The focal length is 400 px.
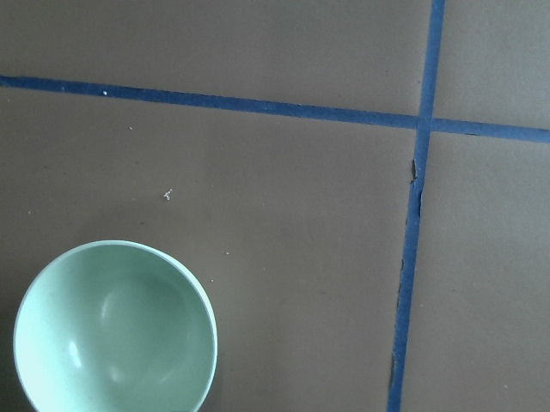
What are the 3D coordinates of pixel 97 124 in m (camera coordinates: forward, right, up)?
(0.311, -0.140, 0.063)

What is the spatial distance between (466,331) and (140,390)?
0.243 meters

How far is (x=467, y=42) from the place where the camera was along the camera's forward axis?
11.67 inches

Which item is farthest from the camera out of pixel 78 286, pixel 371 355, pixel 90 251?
pixel 371 355

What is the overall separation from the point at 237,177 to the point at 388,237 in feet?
0.402

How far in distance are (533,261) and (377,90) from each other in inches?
6.74

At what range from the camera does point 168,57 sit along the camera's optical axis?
0.308 m

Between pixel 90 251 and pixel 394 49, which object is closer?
pixel 90 251

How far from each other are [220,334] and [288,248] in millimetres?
84

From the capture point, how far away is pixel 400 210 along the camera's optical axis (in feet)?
0.978

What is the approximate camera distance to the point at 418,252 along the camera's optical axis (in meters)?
0.297

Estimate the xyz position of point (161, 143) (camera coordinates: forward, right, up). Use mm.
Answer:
(308, -89, 47)

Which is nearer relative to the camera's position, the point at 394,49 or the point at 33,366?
the point at 33,366

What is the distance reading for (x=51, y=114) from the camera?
0.314m

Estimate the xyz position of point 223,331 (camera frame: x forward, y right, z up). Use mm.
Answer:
(305, -40, -98)

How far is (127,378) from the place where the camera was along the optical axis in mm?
291

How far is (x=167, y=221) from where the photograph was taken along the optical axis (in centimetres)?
30.8

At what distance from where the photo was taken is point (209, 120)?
0.307m

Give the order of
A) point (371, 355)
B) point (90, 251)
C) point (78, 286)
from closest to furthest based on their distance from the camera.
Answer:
point (90, 251) → point (78, 286) → point (371, 355)

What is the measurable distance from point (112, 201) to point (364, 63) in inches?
8.72

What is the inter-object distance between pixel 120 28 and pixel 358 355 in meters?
0.312

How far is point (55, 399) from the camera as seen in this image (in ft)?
0.858

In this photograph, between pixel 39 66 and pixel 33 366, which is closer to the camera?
pixel 33 366
